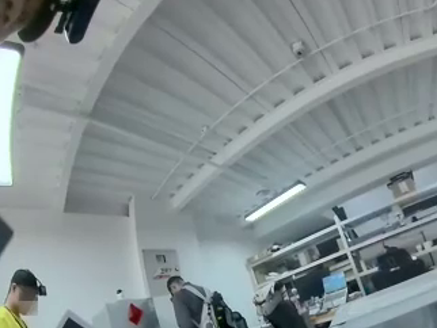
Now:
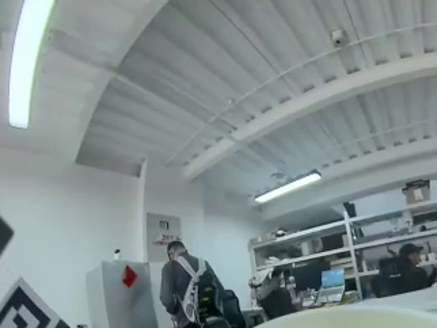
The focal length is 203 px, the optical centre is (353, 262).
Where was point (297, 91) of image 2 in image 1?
[269, 107]
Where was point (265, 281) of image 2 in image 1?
[268, 296]
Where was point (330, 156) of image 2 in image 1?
[311, 165]
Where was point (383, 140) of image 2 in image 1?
[360, 140]
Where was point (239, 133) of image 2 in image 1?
[219, 157]
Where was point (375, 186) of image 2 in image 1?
[360, 186]
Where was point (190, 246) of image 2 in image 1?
[189, 275]
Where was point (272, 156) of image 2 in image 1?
[254, 174]
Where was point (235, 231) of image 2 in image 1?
[231, 253]
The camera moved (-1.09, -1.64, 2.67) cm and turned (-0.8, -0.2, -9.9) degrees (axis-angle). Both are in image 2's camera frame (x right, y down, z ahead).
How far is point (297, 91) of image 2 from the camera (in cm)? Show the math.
In image 1: (269, 107)
Lens distortion: too large to triangulate
Estimated depth ≈ 165.1 cm
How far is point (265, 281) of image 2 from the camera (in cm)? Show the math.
In image 1: (268, 296)
Lens distortion: small
With the camera's turn undone = (268, 296) rotated by (0.8, 0.2, 9.9) degrees = (265, 278)
Disparity in y = 278 - 281 = -3 px, too small to triangulate
Estimated depth ≈ 188.0 cm
